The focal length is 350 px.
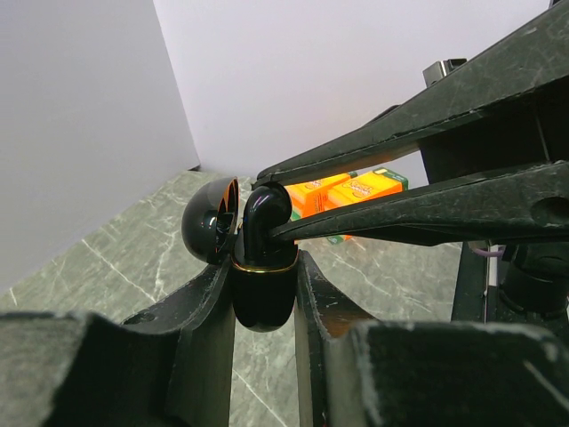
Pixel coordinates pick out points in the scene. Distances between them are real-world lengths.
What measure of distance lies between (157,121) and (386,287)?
2.165ft

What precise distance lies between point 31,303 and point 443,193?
0.69m

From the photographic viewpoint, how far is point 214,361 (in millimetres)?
86

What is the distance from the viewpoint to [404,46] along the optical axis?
0.59 metres

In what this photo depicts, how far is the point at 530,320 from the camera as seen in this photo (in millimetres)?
401

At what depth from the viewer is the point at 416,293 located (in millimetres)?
473

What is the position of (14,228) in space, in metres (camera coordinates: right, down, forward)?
(-0.482, 0.022, 0.617)

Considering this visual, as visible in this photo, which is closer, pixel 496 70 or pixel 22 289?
pixel 496 70

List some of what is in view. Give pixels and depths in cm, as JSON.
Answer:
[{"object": "charging case", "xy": [263, 298], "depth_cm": 11.5}]

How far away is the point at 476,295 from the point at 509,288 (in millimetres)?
54

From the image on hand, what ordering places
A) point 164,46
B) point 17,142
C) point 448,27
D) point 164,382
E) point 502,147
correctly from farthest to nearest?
point 164,46 > point 17,142 > point 448,27 > point 502,147 > point 164,382

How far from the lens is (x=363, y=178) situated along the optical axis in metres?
0.63

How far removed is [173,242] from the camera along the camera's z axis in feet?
2.19

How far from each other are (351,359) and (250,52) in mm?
779

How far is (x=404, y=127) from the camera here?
0.326 feet

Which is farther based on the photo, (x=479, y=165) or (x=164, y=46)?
(x=164, y=46)

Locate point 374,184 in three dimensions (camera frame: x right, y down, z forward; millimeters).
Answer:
(159, -54, 605)

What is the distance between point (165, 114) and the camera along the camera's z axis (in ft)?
2.82
